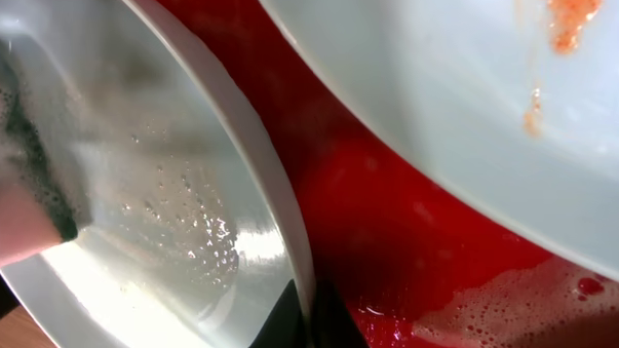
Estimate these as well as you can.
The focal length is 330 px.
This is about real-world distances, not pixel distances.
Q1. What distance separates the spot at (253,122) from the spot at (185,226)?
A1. about 46 millimetres

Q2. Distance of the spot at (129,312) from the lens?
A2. about 146 millimetres

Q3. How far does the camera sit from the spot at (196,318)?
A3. about 124 millimetres

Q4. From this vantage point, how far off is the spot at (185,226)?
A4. about 108 millimetres

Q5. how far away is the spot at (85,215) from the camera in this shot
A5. about 132 millimetres

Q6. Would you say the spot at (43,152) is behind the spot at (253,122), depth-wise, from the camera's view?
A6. yes

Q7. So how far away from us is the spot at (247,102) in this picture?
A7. about 85 millimetres

